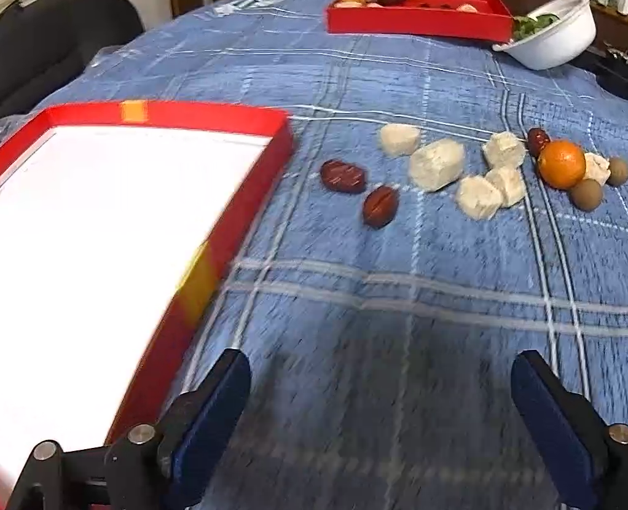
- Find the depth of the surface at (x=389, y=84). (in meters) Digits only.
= 0.300
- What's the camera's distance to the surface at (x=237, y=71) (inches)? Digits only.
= 12.5
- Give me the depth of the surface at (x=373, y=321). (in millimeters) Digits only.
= 161
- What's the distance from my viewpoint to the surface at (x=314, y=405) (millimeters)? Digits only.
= 138
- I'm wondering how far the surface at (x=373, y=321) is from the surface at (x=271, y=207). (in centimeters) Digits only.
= 9.0
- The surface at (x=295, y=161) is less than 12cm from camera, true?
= No
